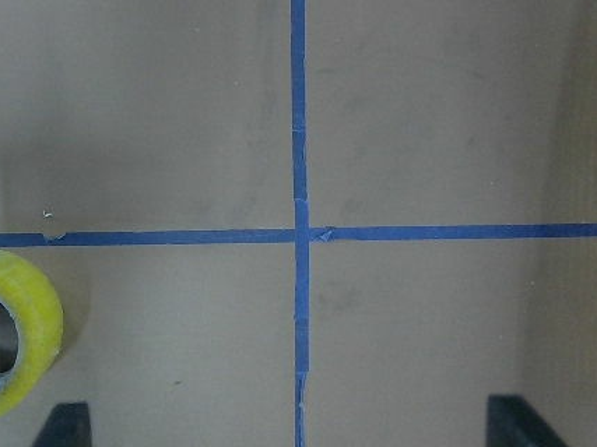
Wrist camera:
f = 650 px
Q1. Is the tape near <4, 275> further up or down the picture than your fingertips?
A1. up

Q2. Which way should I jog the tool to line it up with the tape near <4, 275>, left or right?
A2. left

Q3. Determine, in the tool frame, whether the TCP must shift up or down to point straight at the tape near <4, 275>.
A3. down

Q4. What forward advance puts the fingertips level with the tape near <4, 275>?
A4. about 26.3 centimetres

